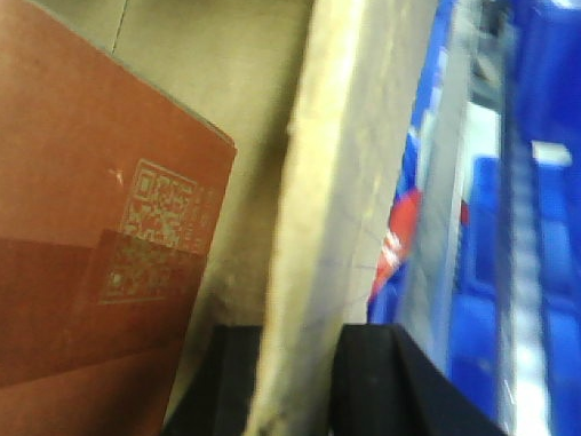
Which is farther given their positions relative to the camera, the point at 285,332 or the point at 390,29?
the point at 390,29

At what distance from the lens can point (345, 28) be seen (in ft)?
0.27

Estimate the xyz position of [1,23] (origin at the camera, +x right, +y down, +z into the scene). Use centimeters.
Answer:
(-6.8, -4.6, 13.5)

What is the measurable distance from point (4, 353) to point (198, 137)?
118mm

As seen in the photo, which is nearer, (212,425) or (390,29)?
(212,425)

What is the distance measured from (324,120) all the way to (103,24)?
0.867 feet

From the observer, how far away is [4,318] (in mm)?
150

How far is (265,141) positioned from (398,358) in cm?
19.9

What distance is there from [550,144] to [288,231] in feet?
2.02

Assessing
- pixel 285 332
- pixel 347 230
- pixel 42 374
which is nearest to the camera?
pixel 285 332

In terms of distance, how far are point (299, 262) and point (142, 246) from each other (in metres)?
0.15

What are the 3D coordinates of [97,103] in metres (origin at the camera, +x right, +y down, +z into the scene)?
(-0.059, -0.035, 0.174)

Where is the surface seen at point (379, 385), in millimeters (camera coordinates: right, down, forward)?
(14, 27, 92)

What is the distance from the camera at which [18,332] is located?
6.23 inches

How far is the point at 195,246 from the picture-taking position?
0.850 ft

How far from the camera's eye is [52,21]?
149mm

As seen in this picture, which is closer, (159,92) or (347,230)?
(347,230)

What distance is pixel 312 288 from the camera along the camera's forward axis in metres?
0.08

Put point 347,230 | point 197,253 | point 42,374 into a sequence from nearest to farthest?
point 347,230 → point 42,374 → point 197,253

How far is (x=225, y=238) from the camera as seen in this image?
279 mm

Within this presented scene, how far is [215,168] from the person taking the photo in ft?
0.85

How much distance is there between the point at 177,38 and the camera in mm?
300

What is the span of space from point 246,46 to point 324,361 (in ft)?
0.75
